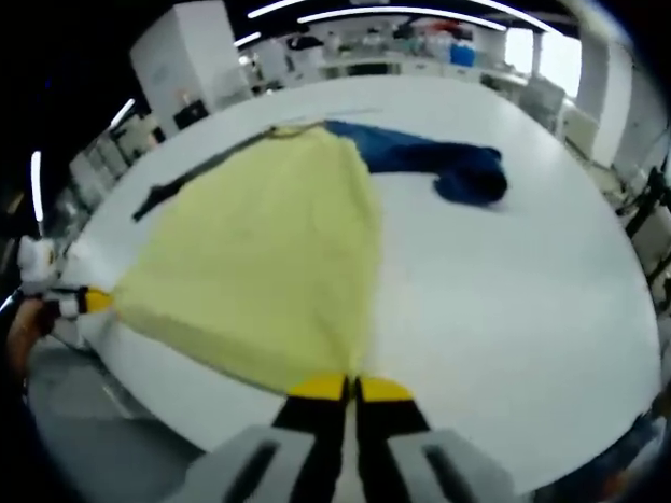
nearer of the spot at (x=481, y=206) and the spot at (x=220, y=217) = spot at (x=481, y=206)
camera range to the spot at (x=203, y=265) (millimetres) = 190
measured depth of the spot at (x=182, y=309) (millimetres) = 160
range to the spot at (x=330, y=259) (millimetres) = 167
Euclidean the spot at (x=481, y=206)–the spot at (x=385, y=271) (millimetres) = 133
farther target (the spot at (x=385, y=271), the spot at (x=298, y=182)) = spot at (x=298, y=182)
